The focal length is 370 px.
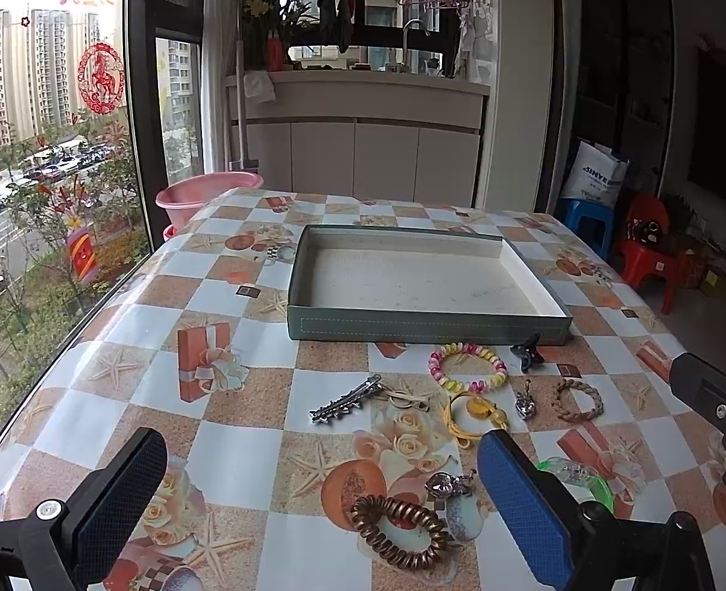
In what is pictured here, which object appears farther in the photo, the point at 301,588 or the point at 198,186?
the point at 198,186

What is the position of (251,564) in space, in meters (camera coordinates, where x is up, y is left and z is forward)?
(-0.149, 0.058, 0.161)

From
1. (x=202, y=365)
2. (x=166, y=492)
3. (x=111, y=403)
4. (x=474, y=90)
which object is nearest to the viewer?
(x=166, y=492)

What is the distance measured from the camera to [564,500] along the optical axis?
7.0cm

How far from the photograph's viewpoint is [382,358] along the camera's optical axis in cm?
32.8

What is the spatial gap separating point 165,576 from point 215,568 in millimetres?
31

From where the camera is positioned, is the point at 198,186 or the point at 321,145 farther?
the point at 321,145

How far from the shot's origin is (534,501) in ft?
0.239

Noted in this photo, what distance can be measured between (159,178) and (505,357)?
133.3 cm

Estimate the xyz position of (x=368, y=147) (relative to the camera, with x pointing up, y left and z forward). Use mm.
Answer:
(673, -35, 1607)

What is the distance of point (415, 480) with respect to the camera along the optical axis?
221 millimetres

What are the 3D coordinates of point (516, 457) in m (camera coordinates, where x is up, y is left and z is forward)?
(-0.043, -0.044, 0.090)

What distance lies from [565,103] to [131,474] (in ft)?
5.998

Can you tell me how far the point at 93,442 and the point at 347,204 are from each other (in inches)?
23.41

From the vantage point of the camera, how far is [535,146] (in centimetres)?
145.8

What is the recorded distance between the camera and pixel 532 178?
1535 millimetres

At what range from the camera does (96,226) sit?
0.939 meters

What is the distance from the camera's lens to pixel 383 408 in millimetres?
276

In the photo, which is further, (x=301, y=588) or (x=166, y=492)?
(x=166, y=492)

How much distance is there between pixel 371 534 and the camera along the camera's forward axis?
17.4 centimetres

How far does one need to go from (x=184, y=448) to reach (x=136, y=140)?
1291 millimetres

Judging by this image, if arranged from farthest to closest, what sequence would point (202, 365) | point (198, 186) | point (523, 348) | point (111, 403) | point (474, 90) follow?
1. point (474, 90)
2. point (198, 186)
3. point (523, 348)
4. point (202, 365)
5. point (111, 403)

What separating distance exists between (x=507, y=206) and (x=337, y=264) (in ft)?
4.581
